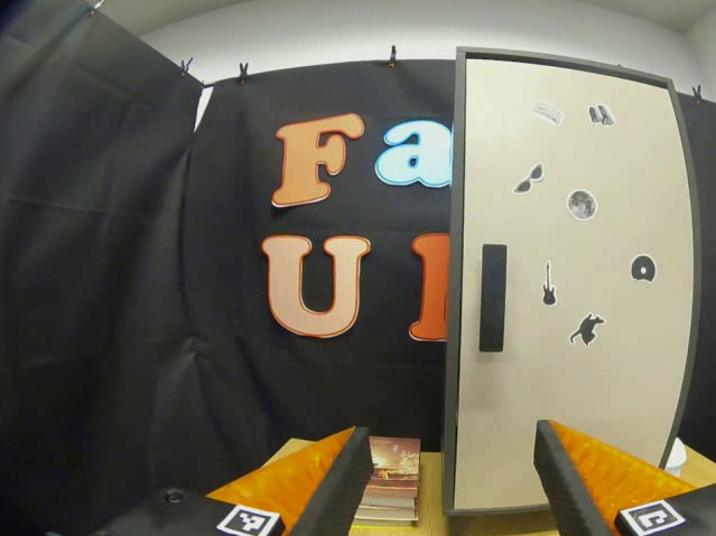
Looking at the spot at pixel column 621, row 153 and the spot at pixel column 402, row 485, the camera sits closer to the spot at pixel column 621, row 153.
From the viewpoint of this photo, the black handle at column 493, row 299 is three hundred eighty-one millimetres away.
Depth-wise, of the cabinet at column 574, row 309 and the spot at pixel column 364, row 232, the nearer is the cabinet at column 574, row 309.
